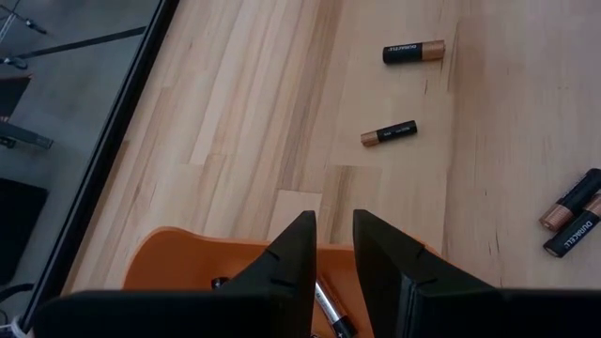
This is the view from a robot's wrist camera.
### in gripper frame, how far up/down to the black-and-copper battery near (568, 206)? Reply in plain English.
For the arm to point straight at the black-and-copper battery near (568, 206), its up/down shift in the gripper frame is 0.9 in down.

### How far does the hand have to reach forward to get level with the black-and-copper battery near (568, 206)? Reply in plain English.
The forward offset of the black-and-copper battery near (568, 206) from the gripper's fingertips along the gripper's pointing direction is 2.4 in.

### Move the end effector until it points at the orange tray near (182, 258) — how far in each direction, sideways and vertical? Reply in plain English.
In the wrist camera view, aligning the jaws with the orange tray takes a move of 3.9 in to the left and 3.2 in down.

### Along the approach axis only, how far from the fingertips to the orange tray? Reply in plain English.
Ignoring sideways offset, the orange tray is ahead of the fingertips along the approach axis by 3.6 in.

